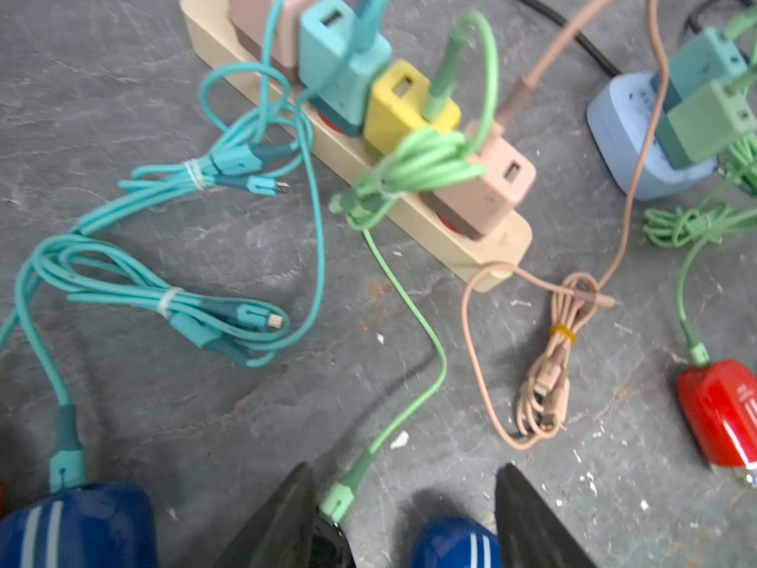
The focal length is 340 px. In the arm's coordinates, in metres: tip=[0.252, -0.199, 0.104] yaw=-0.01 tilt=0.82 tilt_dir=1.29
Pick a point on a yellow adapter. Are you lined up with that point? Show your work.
Yellow adapter: at (397, 107)
Where the gripper would land if it went straight down: (354, 436)
Error right in the picture ≈ 0.002 m
Error up in the picture ≈ 0.137 m
Picture right, in the arm's axes = (cos(yaw), sin(yaw)) = (cos(-0.01), sin(-0.01)) = (1.000, -0.010)
Picture up, in the arm's axes = (-sin(yaw), cos(yaw)) = (0.010, 1.000)
Move = error right × picture right + error up × picture up = 0.002 × (1.000, -0.010) + 0.137 × (0.010, 1.000) = (0.003, 0.137) m
New position = tip + move = (0.252, -0.199) + (0.003, 0.137) = (0.255, -0.062) m
Distance to move = √(0.003² + 0.137²) = 0.137 m
Lined up (within 0.02 m)? 0.137 ≥ 0.02, so no
